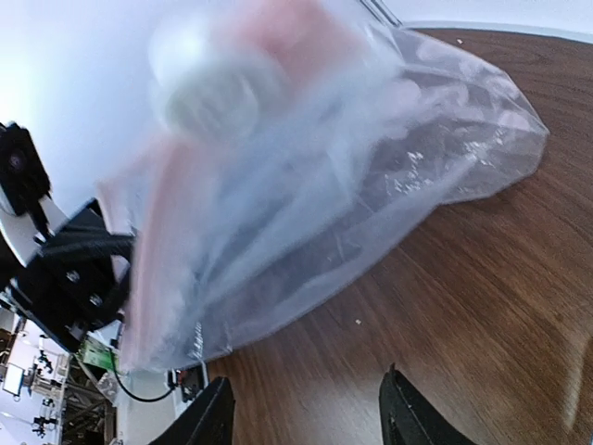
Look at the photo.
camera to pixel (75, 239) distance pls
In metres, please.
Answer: 0.147 metres
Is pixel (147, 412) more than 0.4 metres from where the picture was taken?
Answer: yes
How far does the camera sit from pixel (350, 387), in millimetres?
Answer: 276 millimetres
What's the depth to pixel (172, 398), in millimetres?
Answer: 525 millimetres
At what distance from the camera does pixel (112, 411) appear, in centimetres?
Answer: 263.4 centimetres
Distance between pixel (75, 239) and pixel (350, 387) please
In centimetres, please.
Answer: 26.7 centimetres
